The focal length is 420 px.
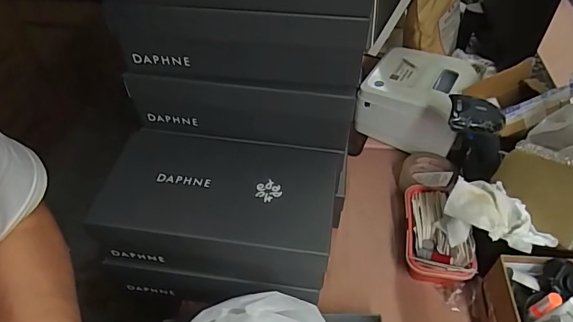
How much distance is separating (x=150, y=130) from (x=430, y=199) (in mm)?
467

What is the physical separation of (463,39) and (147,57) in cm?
90.2

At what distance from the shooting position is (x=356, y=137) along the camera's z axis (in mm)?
862

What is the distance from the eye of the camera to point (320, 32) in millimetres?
460

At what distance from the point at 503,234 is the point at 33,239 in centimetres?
55.3

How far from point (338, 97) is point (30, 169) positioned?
1.097 ft

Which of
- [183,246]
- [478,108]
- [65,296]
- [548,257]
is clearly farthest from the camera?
[478,108]

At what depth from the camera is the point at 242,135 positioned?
23.04 inches

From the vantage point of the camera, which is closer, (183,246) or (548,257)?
(183,246)

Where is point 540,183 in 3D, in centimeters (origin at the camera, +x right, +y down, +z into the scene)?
(37.0, 3.3, 60.8)

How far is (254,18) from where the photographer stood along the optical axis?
45.2 cm

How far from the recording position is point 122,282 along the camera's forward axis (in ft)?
2.00

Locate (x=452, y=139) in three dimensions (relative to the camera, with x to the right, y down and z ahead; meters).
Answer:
(0.304, -0.039, 0.765)

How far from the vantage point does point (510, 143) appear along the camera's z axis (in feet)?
2.28

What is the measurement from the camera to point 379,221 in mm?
746

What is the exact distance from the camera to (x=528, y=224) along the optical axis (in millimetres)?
572

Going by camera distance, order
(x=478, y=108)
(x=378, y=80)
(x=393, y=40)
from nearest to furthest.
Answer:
(x=478, y=108)
(x=378, y=80)
(x=393, y=40)

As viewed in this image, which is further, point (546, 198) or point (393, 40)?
point (393, 40)

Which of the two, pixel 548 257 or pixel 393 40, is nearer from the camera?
pixel 548 257

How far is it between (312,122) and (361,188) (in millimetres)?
305

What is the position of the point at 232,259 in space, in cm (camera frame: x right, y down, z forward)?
(-6.5, 11.9, 50.4)

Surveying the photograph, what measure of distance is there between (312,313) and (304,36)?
0.34 m

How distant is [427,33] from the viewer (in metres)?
0.86
